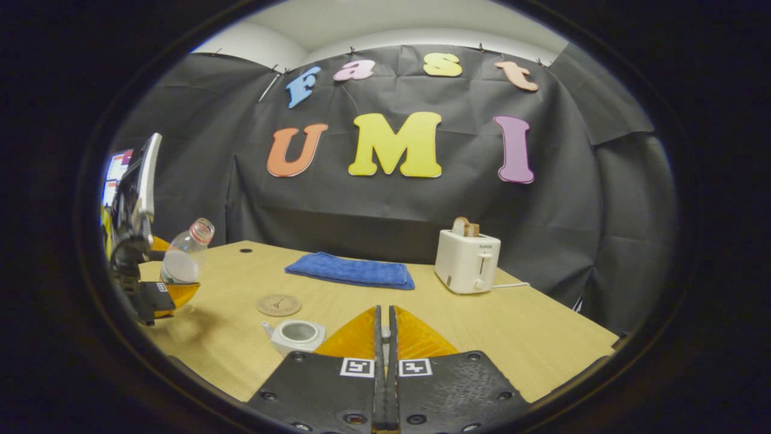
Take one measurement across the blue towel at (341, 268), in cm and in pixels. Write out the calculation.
Actual span ≈ 34.1 cm
Endpoints: (294, 262), (412, 279)
Apparent span = sqrt((412 - 294)^2 + (279 - 262)^2) = 119 px
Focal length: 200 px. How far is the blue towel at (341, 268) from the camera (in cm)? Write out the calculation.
Depth = focal length * actual span / apparent span = 200 * 34.1 / 119 = 57.3 cm
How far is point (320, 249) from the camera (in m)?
0.776
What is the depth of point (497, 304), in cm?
39.5
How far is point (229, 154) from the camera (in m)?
0.679
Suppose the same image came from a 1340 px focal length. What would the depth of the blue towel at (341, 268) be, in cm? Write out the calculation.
Depth = focal length * actual span / apparent span = 1340 * 34.1 / 119 = 384.0 cm
